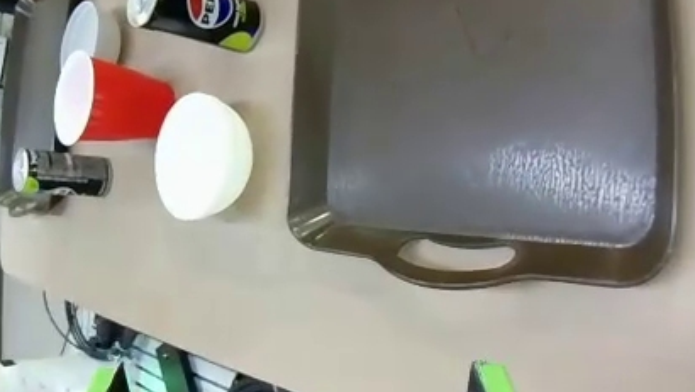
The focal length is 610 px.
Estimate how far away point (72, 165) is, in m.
0.71
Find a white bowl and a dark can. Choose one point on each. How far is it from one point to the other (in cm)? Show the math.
White bowl: at (205, 146), depth ~ 52.7 cm
Dark can: at (175, 4), depth ~ 48.4 cm
Difference across the image ~ 11.7 cm
Depth difference = 52.7 - 48.4 = 4.3 cm
Total distance = sqrt(difference across the image**2 + depth difference**2) = sqrt(11.7**2 + 4.3**2) = 12.5 cm
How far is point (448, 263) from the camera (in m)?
0.39
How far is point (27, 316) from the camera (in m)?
3.38
